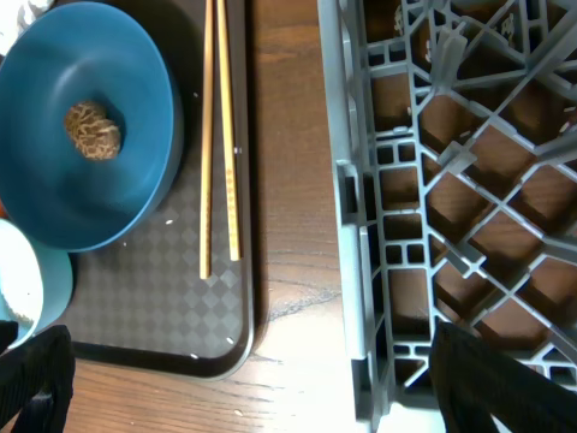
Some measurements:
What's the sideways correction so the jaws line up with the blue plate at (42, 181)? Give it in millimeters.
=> 206mm to the left
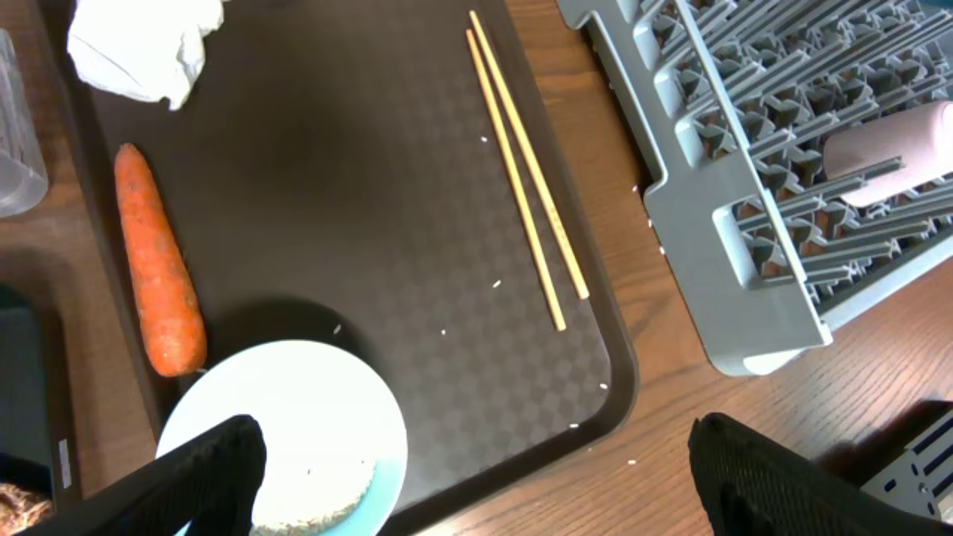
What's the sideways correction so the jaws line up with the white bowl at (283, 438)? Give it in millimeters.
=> 111mm to the left
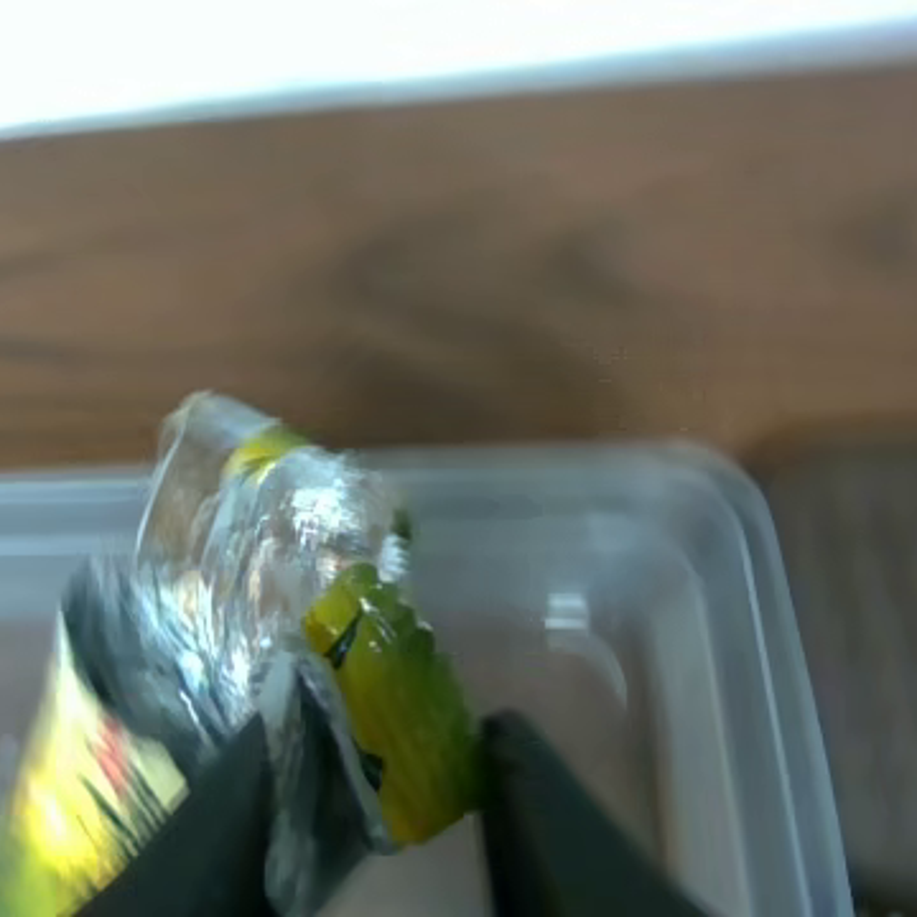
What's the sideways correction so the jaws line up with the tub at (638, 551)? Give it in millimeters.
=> 64mm to the right
